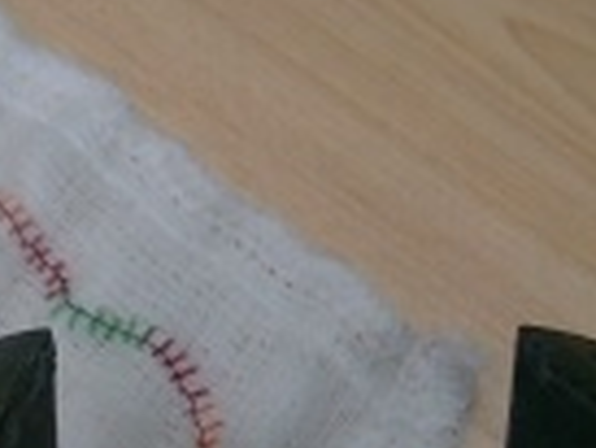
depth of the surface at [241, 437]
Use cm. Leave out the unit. 13.3
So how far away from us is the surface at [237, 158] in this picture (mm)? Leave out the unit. 159
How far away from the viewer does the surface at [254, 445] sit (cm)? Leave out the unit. 13.2
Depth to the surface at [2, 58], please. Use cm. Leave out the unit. 16.3
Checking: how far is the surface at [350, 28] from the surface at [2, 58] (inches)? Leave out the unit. 2.4
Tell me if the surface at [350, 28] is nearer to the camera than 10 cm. no
